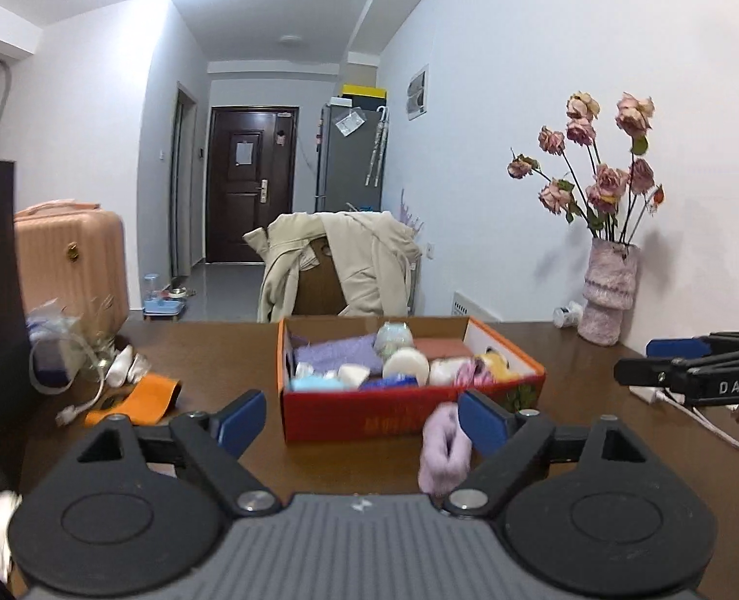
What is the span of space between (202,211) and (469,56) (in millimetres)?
3840

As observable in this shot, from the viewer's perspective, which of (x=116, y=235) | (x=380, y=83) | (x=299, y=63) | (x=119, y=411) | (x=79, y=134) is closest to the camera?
(x=119, y=411)

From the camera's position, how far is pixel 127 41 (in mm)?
1777

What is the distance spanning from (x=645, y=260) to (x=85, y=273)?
1.109 meters

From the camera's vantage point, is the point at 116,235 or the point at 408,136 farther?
the point at 408,136

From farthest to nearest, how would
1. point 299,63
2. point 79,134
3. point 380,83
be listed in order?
1. point 299,63
2. point 380,83
3. point 79,134

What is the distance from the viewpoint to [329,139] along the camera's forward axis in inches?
111.54

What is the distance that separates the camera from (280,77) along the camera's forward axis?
392.7 centimetres

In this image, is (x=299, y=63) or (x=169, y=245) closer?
(x=169, y=245)

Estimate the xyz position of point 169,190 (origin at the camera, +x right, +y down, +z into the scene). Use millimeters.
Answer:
(-1908, -1057, 3001)

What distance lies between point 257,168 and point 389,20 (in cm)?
260.3

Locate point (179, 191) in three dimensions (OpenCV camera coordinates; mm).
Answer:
(-2071, -1193, 3482)

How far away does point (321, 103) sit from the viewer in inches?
164.07

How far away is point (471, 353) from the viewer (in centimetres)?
56.0

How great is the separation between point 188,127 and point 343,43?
6.321 feet

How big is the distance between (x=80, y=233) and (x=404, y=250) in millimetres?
988

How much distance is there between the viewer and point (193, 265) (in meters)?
4.068

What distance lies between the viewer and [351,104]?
2.827 m

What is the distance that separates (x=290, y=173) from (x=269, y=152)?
406mm

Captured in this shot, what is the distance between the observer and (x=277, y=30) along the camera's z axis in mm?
2822

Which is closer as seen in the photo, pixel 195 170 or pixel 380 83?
pixel 380 83

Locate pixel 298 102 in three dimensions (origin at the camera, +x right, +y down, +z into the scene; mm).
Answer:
(-902, -2532, 4111)

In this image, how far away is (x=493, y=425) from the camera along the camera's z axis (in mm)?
114
